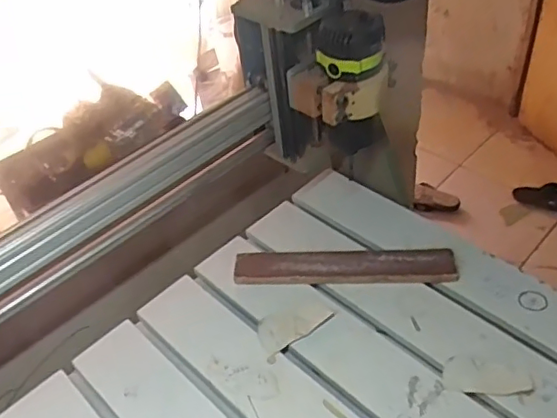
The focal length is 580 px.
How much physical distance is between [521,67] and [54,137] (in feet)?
5.564

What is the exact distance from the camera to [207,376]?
0.712m

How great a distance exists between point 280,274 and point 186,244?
28.8 cm

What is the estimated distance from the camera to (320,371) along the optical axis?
70.7 centimetres

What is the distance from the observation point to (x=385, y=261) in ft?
2.602

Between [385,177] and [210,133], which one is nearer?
[210,133]

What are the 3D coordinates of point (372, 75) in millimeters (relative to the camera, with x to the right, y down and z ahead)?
(112, -159, 689)

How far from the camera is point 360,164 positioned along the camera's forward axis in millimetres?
923

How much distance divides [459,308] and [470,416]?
146mm

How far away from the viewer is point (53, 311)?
3.008 feet

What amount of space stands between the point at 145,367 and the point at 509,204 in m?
1.491

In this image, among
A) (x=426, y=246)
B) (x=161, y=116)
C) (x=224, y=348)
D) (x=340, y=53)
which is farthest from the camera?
(x=161, y=116)

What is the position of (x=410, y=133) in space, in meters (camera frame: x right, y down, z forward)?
(0.359, -0.205, 1.570)

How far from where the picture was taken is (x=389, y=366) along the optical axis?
2.290 ft

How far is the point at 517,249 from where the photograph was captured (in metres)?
1.838

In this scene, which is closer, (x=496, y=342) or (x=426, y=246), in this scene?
(x=496, y=342)

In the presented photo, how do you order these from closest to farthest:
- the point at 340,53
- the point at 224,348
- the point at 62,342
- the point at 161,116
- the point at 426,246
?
1. the point at 340,53
2. the point at 224,348
3. the point at 426,246
4. the point at 62,342
5. the point at 161,116

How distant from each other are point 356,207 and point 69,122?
0.536 meters

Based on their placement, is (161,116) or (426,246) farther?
(161,116)

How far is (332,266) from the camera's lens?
2.600 ft

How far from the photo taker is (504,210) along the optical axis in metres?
1.884

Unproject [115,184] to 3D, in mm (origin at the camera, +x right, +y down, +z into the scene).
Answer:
(-194, -29, 688)

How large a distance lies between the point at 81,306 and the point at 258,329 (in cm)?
35.1
